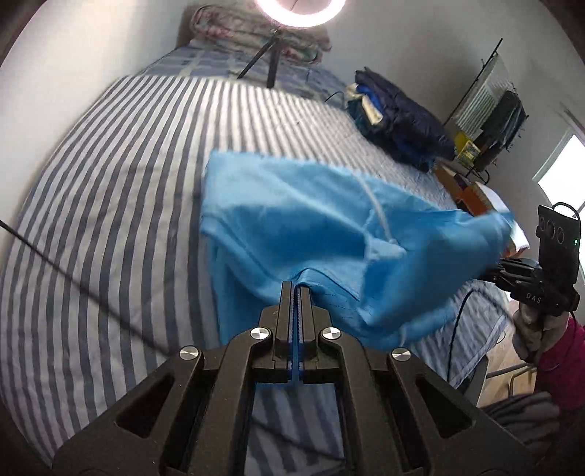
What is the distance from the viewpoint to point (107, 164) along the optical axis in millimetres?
211

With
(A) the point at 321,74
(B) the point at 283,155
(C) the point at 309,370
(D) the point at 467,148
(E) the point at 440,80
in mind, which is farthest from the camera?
(D) the point at 467,148

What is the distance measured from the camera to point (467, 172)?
2122mm

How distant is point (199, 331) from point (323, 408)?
126 mm

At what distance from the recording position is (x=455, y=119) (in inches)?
59.01

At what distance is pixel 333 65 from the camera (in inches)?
52.76

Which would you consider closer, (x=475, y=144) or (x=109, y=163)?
(x=109, y=163)

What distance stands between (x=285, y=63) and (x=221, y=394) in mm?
1301

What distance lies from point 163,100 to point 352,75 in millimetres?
1632

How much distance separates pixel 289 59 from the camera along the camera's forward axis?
0.944 metres

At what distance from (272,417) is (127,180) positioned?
11.46 inches

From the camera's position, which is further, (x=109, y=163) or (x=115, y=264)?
(x=109, y=163)

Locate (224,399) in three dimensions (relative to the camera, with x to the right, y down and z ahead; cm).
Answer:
(-1.8, 4.4, 4.5)

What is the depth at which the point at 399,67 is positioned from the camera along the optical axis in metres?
1.365

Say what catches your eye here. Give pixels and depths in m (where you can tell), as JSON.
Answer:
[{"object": "bed", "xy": [109, 183], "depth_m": 0.199}, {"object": "blue garment", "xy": [293, 219]}]

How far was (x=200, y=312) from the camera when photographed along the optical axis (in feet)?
0.562

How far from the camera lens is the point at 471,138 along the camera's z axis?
1.703m

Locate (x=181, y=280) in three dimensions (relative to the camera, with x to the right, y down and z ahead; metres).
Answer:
(-0.100, 0.043, 0.180)
